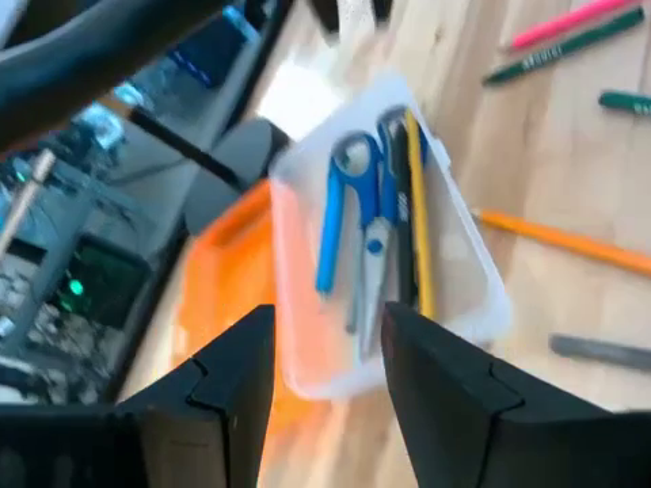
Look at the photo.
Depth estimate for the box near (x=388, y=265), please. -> 29.3 cm.
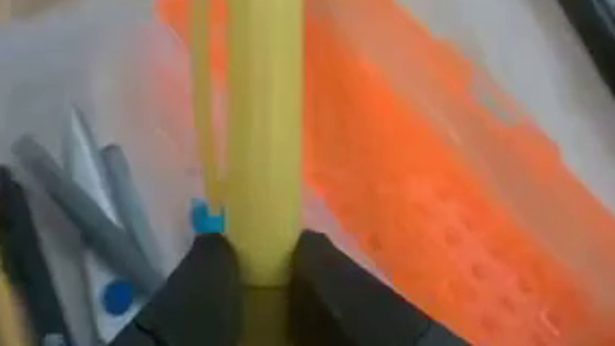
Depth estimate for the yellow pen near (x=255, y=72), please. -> 10.1 cm.
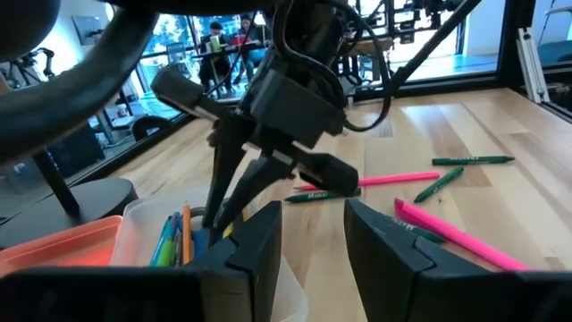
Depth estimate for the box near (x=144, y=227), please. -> 32.0 cm.
